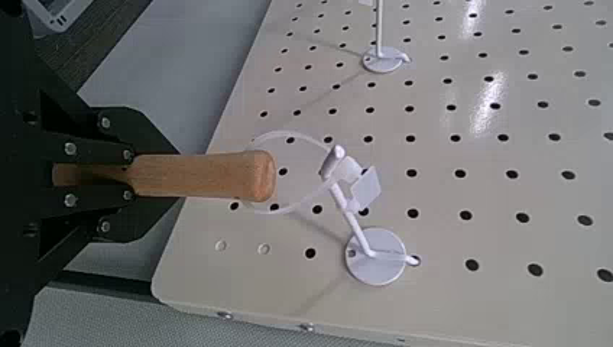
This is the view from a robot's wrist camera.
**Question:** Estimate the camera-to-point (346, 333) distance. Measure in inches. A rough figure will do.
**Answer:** 7 in.

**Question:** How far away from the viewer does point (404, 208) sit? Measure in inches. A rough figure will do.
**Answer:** 7 in.

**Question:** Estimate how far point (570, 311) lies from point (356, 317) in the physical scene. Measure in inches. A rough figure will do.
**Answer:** 4 in.

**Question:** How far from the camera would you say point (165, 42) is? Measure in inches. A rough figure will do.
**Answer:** 17 in.

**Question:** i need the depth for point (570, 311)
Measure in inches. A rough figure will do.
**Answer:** 6 in.

